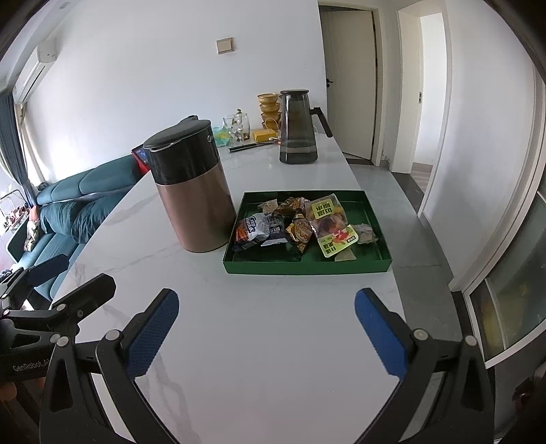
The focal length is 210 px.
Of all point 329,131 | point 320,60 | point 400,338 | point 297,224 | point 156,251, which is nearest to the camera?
point 400,338

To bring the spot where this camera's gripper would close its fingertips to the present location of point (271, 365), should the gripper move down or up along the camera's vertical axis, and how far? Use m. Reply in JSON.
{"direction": "down", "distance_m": 0.156}

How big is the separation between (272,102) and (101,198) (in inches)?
49.92

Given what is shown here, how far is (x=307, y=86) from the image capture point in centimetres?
85.0

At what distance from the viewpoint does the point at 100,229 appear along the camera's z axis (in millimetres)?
544

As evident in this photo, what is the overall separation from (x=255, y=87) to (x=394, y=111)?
1772 mm

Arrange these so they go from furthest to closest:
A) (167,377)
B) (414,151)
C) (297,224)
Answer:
(414,151) → (297,224) → (167,377)

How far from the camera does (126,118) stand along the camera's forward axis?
1030mm

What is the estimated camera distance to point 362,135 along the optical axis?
2.20 meters

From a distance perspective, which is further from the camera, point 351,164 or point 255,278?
point 351,164

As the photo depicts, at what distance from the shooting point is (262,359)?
25.7cm

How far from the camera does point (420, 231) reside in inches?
54.61

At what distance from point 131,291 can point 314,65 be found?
3.698 feet

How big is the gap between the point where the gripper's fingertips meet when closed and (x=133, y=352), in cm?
8.9

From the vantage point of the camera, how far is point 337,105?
2023 mm

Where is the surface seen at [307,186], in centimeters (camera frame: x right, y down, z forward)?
(11.4, -11.4, 57.1)

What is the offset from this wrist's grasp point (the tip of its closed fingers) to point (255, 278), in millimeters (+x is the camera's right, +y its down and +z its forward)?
(-22, 53, 236)

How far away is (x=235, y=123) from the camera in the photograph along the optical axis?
0.81 meters

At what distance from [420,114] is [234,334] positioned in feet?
8.41

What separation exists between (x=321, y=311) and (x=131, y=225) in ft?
1.83

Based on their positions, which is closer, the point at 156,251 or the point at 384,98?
the point at 156,251

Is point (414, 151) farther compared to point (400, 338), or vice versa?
point (414, 151)

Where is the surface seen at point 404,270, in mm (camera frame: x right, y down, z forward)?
(917, 285, 1163)

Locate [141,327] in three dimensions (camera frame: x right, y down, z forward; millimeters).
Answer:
(-53, 42, 70)

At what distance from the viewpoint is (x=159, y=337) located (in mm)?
81

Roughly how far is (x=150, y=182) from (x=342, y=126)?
7.405 feet

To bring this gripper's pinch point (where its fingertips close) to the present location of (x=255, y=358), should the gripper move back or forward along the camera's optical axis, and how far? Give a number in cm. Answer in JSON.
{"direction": "forward", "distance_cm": 13.0}
